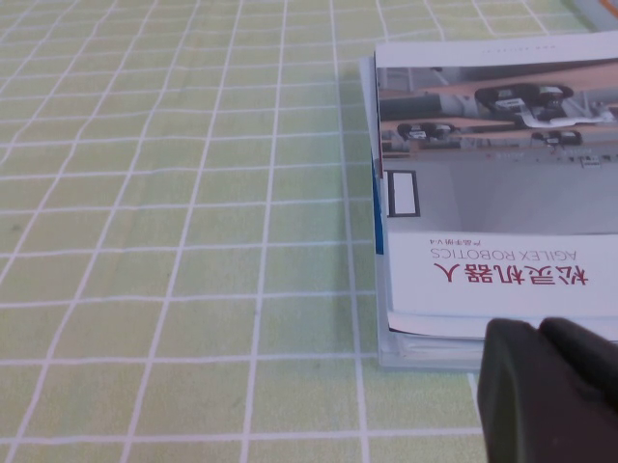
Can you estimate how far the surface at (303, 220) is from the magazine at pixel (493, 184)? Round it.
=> 11 centimeters
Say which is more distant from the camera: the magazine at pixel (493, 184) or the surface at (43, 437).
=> The magazine at pixel (493, 184)
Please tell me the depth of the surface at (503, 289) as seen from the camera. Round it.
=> 27 centimeters
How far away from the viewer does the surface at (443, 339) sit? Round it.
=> 26 centimeters
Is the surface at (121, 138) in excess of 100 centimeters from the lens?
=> No
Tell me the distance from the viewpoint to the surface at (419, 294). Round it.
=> 27 centimeters
